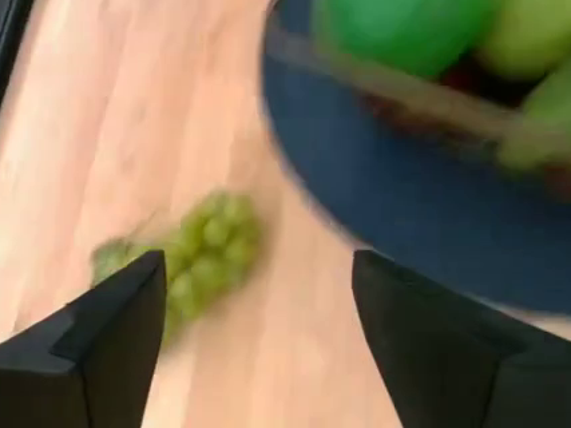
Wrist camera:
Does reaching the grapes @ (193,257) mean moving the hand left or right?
Left.

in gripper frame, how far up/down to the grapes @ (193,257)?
3.2 inches down.

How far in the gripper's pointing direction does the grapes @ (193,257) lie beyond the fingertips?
6.1 inches.

